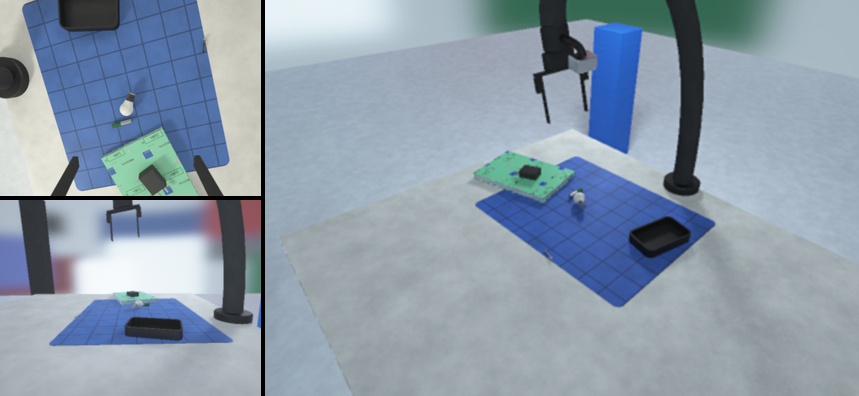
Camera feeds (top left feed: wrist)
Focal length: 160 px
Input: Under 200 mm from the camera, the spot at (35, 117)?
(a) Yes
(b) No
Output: (b) No
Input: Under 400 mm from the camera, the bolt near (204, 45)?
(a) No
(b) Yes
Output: (b) Yes
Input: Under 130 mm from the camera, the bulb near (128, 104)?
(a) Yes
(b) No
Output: (b) No
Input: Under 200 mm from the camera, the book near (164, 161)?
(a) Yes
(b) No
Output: (b) No
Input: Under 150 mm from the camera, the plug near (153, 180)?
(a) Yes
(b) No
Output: (b) No
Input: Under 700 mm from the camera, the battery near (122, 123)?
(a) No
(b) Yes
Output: (b) Yes
